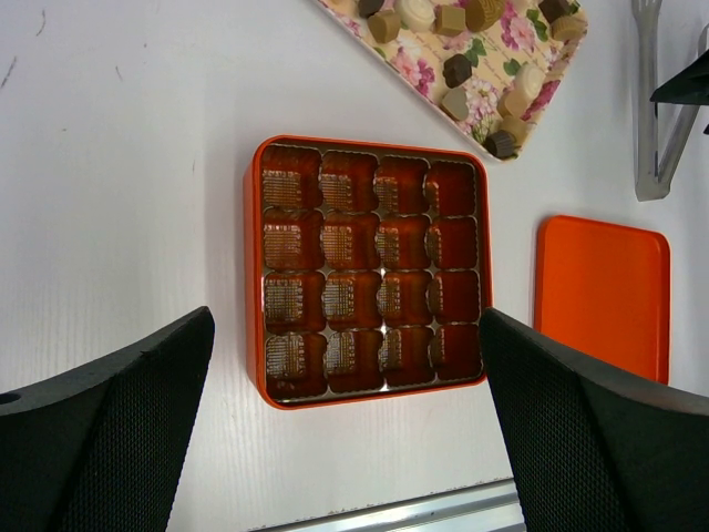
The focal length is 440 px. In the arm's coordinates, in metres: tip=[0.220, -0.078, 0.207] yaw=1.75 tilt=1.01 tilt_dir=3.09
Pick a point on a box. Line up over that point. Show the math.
Box: at (346, 321)
Where the gripper would land: (262, 314)
Error right in the picture ≈ 0.064 m
Error up in the picture ≈ -0.006 m
Picture right, in the arm's axes = (cos(yaw), sin(yaw)) = (cos(1.75), sin(1.75)) = (-0.178, 0.984)
Picture up, in the arm's axes = (-sin(yaw), cos(yaw)) = (-0.984, -0.178)
Move = error right × picture right + error up × picture up = 0.064 × (-0.178, 0.984) + (-0.006) × (-0.984, -0.178) = (-0.005, 0.064) m
Target = tip + move = (0.220, -0.078) + (-0.005, 0.064) = (0.215, -0.014) m
Length of the move = √((-0.005)² + 0.064²) = 0.064 m
Lined up already (within 0.02 m)? 0.064 ≥ 0.02, so no
